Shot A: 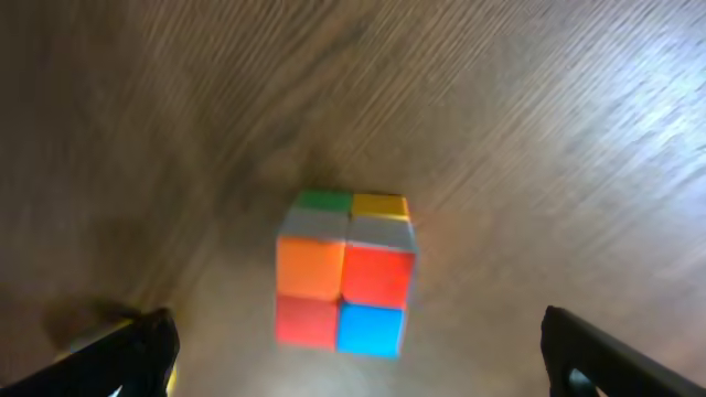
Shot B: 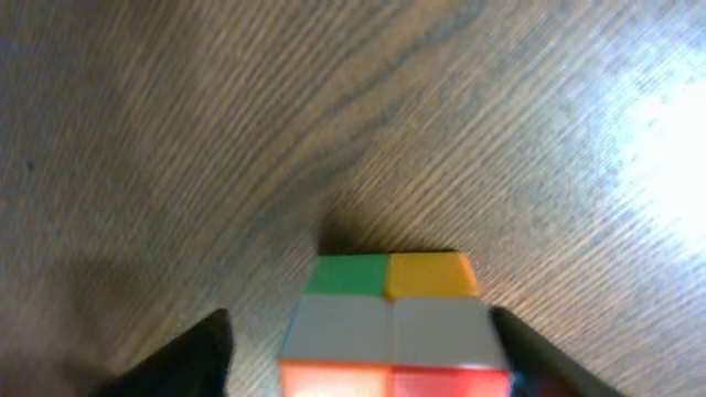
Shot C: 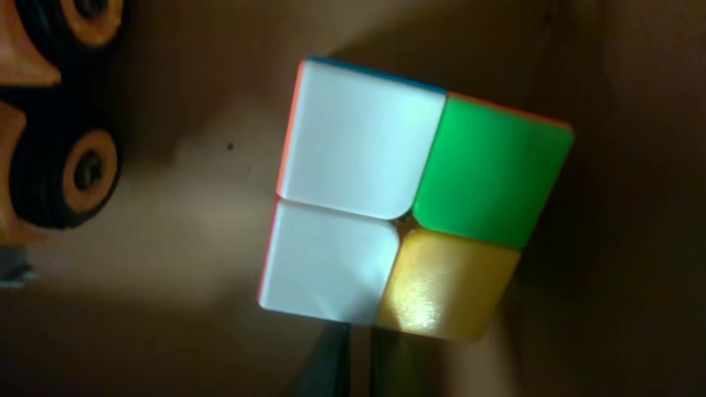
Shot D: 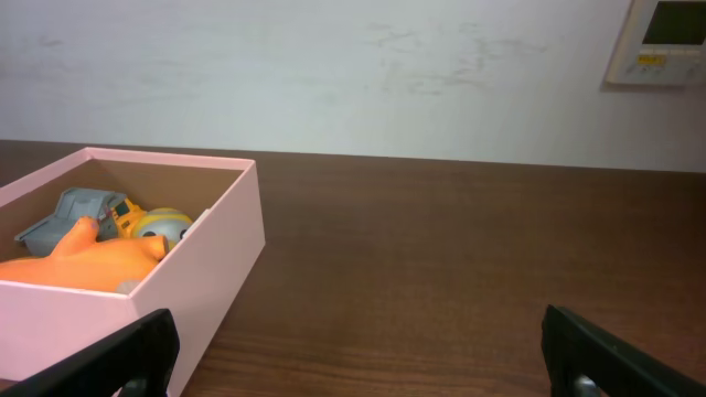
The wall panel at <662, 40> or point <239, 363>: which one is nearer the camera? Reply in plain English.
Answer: I'd say point <239, 363>.
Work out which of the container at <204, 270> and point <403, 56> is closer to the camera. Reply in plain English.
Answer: The container at <204, 270> is the nearer one.
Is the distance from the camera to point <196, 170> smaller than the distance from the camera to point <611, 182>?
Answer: Yes
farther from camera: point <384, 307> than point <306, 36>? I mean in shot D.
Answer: No
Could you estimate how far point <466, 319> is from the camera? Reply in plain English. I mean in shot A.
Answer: That's 7.5 inches.
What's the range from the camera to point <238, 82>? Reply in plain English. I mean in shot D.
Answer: Estimated at 22.9 inches.
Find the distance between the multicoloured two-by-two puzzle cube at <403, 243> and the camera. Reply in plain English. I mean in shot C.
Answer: Approximately 3.0 inches.
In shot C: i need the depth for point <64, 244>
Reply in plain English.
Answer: It's 4.7 inches away.
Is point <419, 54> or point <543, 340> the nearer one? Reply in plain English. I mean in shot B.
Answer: The closer one is point <543, 340>.
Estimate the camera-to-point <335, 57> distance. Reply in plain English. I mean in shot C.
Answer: Around 4.0 inches.
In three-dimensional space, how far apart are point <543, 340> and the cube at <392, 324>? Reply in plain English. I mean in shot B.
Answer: Best guess: 1.3 inches.
